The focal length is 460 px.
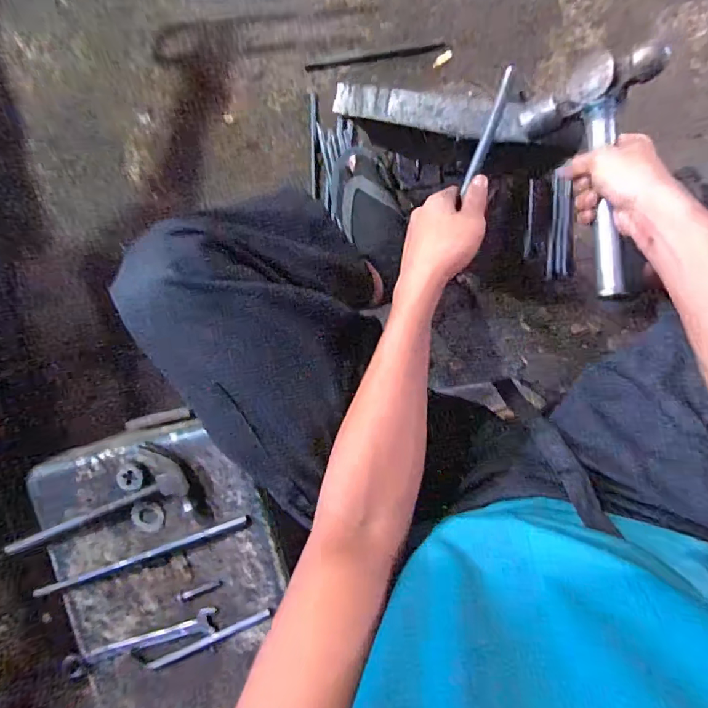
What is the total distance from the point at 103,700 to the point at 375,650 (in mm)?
612

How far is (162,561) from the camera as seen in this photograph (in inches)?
24.46

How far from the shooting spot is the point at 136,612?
0.64 m

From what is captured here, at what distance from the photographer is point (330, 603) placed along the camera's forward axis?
1.047ft

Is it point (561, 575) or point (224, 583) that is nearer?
point (561, 575)

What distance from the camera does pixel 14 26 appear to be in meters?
0.99

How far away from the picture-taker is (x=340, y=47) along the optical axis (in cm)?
91.9

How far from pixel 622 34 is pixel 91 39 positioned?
3.475 feet

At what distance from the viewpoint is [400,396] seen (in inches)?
15.69

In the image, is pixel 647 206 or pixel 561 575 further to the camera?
pixel 647 206

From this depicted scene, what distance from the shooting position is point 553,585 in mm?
311

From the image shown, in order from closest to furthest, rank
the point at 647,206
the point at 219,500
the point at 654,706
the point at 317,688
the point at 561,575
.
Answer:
the point at 654,706
the point at 317,688
the point at 561,575
the point at 647,206
the point at 219,500

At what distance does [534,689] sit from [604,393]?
1.007ft

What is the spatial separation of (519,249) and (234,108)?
646mm

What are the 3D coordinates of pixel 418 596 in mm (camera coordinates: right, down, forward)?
(43, 163, 310)

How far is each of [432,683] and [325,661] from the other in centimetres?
7.8

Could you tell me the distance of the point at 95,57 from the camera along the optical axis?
3.185ft

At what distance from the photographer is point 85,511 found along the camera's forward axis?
61.5 cm

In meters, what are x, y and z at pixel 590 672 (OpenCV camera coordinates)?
(0.127, 0.171, 0.248)

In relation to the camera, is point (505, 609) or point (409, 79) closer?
point (505, 609)

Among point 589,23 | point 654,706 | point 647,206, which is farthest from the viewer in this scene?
point 589,23

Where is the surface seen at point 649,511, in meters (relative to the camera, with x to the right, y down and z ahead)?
(0.261, 0.140, 0.409)

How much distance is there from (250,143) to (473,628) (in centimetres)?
94.4
